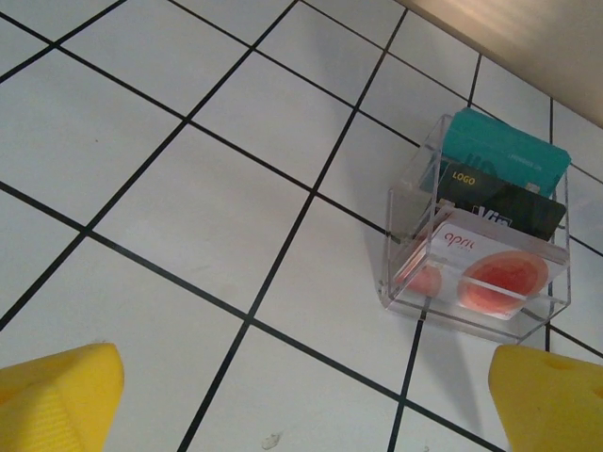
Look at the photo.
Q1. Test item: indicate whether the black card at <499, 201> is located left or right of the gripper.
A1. Right, as far as I can tell.

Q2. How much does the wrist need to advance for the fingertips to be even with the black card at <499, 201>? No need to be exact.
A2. 6 in forward.

